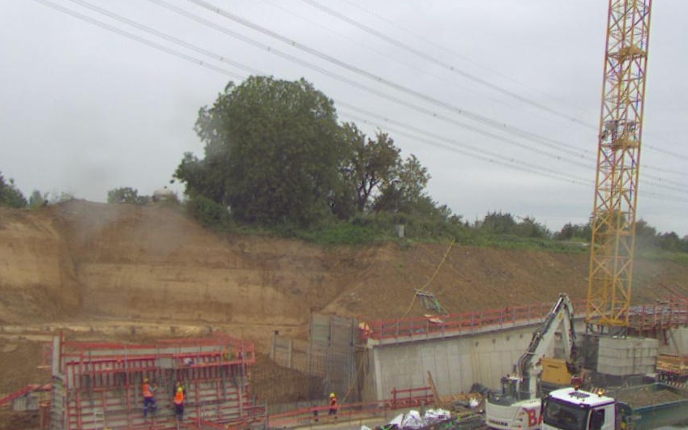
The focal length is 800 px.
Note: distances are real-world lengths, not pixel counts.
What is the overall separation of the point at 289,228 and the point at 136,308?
15.8m

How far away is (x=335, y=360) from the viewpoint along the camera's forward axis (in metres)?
52.2

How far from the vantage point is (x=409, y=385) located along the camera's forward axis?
50882 mm

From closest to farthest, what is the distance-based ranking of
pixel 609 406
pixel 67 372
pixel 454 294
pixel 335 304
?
1. pixel 609 406
2. pixel 67 372
3. pixel 335 304
4. pixel 454 294

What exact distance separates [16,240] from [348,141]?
32.5 meters

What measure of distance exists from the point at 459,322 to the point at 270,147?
997 inches

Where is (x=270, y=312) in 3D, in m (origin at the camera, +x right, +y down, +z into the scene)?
(-5.85, 7.40, 63.19)

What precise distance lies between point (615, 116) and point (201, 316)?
32.9 meters

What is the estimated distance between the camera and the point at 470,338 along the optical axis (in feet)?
183

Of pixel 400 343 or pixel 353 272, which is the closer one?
pixel 400 343

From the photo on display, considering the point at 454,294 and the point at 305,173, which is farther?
the point at 305,173

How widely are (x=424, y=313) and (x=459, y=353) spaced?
160 inches

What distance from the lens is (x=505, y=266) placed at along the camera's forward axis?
7339cm

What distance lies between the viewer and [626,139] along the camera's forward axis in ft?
155

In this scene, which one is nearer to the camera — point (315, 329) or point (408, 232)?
point (315, 329)

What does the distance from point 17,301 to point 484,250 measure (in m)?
40.8

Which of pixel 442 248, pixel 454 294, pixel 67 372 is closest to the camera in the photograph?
pixel 67 372

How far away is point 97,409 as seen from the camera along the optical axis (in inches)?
1429

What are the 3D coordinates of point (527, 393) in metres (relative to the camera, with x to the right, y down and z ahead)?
(8.33, 7.85, 37.10)

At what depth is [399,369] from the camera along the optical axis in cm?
5047

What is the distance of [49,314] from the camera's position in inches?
2207

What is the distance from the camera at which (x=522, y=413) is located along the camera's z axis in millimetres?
35530

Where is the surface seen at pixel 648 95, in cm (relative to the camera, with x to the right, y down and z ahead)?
(1719, -642, 4815)
